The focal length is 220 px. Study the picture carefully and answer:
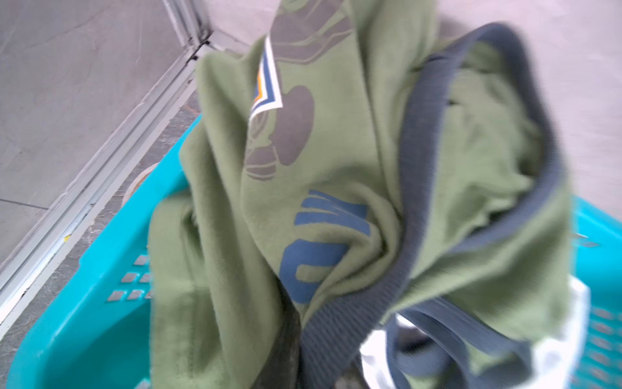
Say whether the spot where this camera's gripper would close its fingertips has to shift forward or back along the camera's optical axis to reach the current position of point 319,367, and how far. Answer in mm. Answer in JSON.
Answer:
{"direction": "back", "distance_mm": 32}

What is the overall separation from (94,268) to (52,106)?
192 millimetres

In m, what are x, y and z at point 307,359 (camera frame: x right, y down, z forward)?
(-0.001, 0.048, 0.065)

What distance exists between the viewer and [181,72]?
11.69 inches

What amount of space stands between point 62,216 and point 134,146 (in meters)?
0.10

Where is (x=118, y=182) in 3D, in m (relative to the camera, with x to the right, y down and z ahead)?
(-0.214, -0.004, 0.241)

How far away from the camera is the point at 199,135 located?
12.6cm

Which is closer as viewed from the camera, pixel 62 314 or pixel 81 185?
pixel 62 314

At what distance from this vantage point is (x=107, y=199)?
9.21 inches

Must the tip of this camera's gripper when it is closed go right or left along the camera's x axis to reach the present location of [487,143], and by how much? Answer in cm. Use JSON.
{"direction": "right", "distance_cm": 9.1}

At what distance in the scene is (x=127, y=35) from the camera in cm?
24.3

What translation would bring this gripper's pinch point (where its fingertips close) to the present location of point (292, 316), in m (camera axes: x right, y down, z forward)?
(-0.006, -0.007, -0.015)

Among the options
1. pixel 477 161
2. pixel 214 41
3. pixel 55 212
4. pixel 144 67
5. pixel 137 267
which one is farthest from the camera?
pixel 214 41

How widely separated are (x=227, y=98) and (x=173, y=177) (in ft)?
0.20

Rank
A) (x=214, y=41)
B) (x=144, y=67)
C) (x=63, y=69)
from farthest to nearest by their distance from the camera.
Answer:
(x=214, y=41) > (x=144, y=67) > (x=63, y=69)

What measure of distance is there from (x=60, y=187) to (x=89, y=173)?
28 mm

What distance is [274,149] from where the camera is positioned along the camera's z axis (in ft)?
0.34

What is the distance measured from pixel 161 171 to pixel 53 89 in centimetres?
17.1

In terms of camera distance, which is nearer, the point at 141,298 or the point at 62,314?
the point at 62,314

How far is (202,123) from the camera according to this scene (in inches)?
5.05

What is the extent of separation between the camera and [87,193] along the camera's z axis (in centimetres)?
23.7

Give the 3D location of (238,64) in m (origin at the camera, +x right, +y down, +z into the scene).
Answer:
(-0.040, -0.065, 0.122)

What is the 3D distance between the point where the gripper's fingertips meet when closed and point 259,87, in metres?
0.10

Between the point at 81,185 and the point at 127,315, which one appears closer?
the point at 127,315

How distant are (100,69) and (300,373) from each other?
1.065 feet

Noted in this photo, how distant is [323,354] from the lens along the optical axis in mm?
65

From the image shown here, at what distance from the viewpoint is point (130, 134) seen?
0.26 meters
